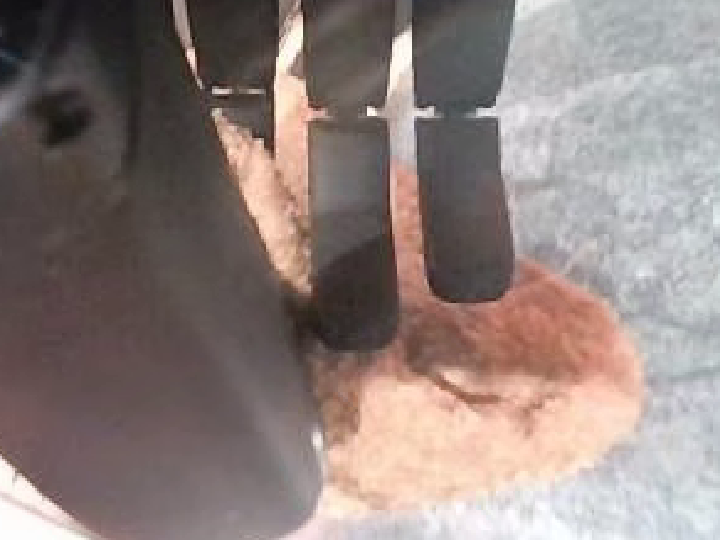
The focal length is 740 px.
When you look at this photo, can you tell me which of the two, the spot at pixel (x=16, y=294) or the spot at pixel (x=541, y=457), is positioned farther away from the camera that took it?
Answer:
The spot at pixel (x=541, y=457).
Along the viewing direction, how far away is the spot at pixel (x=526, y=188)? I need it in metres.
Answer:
0.556 meters.
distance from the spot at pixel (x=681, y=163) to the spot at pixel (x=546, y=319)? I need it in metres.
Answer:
0.424 meters.
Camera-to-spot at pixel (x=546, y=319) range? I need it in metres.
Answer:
0.121 meters.
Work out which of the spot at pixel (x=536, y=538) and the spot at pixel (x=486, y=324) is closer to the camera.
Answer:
The spot at pixel (x=486, y=324).
